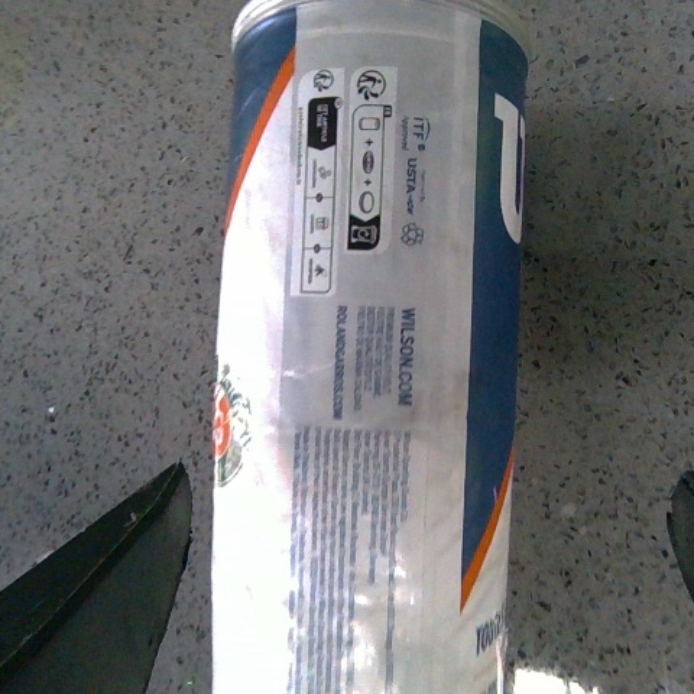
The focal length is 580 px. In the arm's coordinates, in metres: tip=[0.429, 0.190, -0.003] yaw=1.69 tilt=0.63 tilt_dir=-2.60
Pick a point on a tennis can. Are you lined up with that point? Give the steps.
Tennis can: at (372, 363)
Spot straight below the gripper: (421, 479)
Offset right in the image ~ -0.008 m
Offset up in the image ~ 0.021 m
Image right, in the arm's axes = (cos(yaw), sin(yaw)) = (cos(1.69), sin(1.69)) = (-0.119, 0.993)
Image up, in the arm's axes = (-sin(yaw), cos(yaw)) = (-0.993, -0.119)
Move = offset right * image right + offset up * image up = -0.008 * (-0.119, 0.993) + 0.021 * (-0.993, -0.119) = (-0.020, -0.010) m
New position = tip + move = (0.429, 0.190) + (-0.020, -0.010) = (0.409, 0.180) m
Distance to move = sqrt((-0.020)**2 + (-0.010)**2) = 0.022 m
Lined up (within 0.02 m)? 0.022 >= 0.02, so no
